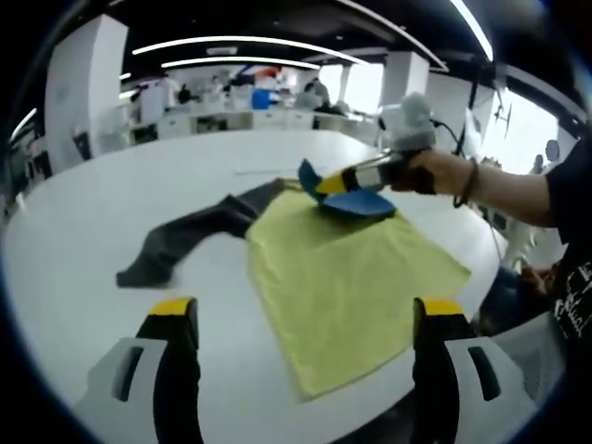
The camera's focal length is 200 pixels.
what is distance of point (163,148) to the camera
About 695 millimeters
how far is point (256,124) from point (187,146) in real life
About 1638 millimeters
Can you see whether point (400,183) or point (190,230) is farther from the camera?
Point (190,230)
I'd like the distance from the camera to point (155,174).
About 485 millimeters
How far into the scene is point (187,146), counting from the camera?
About 710 millimeters
